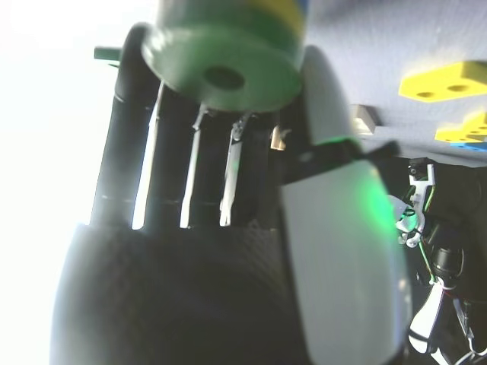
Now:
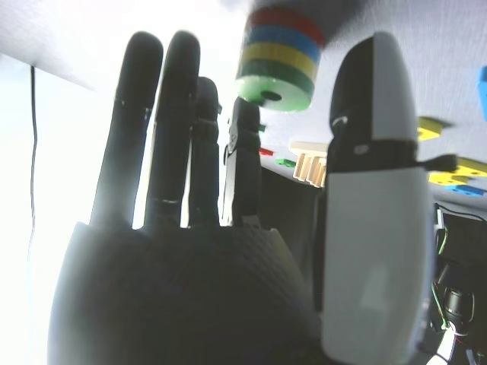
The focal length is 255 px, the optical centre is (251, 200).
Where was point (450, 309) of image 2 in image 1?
[439, 266]
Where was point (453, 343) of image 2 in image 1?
[441, 297]
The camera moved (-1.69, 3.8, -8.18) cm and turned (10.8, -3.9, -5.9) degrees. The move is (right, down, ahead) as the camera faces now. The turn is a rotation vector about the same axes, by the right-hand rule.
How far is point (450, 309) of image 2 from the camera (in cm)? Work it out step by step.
Same point in image 1: (439, 266)
Lens distortion: too large to triangulate
Depth by eye: about 59.5 cm
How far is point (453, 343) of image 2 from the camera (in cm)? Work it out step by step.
Same point in image 1: (441, 297)
Lens distortion: too large to triangulate
Depth by eye: about 60.7 cm
